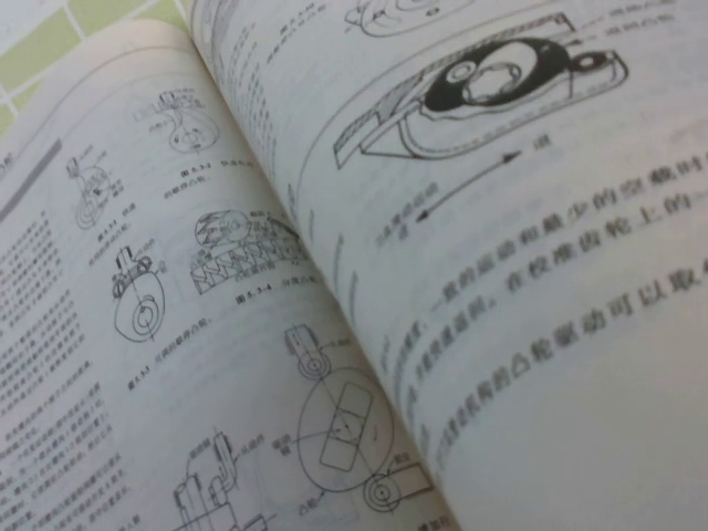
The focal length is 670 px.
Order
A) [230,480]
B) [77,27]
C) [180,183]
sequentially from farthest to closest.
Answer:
[77,27]
[180,183]
[230,480]

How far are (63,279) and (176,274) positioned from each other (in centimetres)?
5.5

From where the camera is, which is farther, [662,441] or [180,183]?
[180,183]

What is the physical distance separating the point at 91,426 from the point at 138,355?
2.7 centimetres

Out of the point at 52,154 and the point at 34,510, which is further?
the point at 52,154

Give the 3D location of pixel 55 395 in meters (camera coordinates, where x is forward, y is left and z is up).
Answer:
(0.229, 0.100, -0.041)

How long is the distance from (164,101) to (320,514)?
0.174 meters

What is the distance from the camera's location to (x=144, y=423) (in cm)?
20.5

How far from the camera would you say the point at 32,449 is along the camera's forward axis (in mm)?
226

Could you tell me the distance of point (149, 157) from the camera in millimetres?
251

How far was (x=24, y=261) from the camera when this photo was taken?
264 mm

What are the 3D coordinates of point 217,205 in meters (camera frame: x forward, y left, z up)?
(0.232, 0.046, 0.025)

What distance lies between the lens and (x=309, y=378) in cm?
19.1

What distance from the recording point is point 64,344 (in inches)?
9.26

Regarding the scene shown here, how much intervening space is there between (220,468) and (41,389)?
0.281 feet

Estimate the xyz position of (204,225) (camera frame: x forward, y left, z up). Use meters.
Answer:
(0.228, 0.050, 0.017)

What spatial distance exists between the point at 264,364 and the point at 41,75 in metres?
0.239

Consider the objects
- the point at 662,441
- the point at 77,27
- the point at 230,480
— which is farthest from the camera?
the point at 77,27

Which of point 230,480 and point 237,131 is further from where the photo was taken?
point 237,131

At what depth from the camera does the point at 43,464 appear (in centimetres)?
22.1

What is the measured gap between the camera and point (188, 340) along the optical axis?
209 millimetres

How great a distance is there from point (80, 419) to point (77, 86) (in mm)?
149

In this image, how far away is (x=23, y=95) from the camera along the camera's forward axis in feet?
1.105
